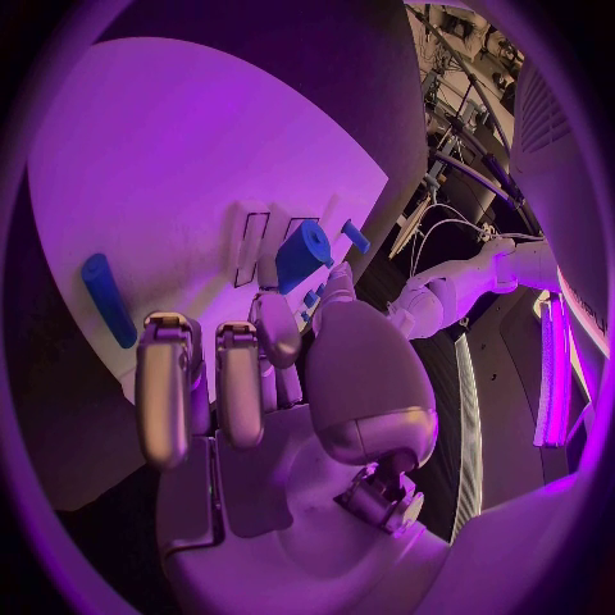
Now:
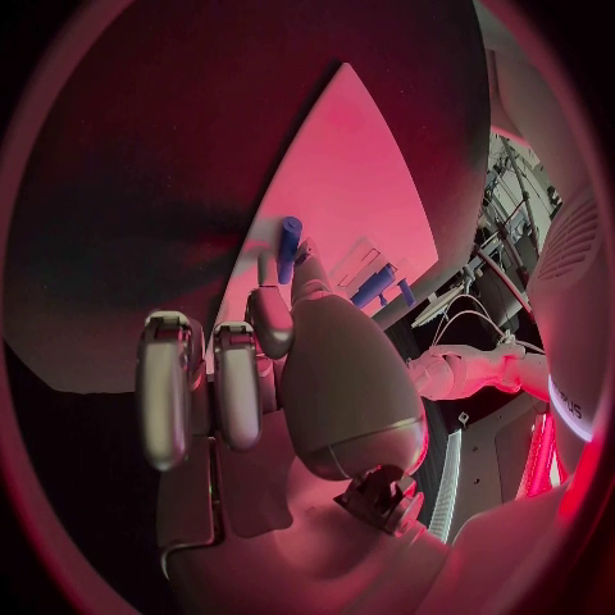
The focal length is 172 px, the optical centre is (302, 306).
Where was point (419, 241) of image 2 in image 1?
[347, 165]
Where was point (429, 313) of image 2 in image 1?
[403, 237]
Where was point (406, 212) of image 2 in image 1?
[295, 130]
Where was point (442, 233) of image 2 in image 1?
[381, 143]
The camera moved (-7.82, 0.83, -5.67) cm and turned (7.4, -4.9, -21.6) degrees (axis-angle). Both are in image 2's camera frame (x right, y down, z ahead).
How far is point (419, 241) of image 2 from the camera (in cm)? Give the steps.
In image 1: (347, 165)
Lens distortion: too large to triangulate
Depth by eye ≈ 21.7 cm
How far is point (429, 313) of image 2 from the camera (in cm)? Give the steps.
In image 1: (403, 237)
Lens distortion: too large to triangulate
Depth by eye ≈ 149.7 cm
